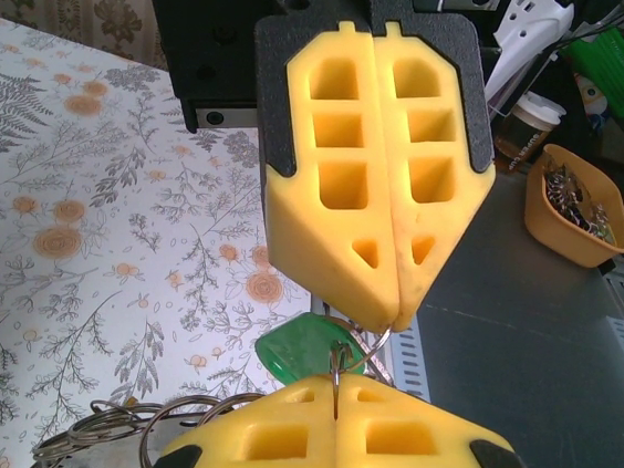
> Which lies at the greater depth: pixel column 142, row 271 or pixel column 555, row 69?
pixel column 555, row 69
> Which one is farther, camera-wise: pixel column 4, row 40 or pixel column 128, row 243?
pixel column 4, row 40
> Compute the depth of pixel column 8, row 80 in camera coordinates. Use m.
0.532 m
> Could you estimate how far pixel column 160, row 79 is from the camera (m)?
0.636 m
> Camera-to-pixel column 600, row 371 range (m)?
0.551 m
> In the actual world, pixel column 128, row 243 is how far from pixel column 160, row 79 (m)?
0.309 m
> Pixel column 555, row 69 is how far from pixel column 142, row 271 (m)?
1.244 m
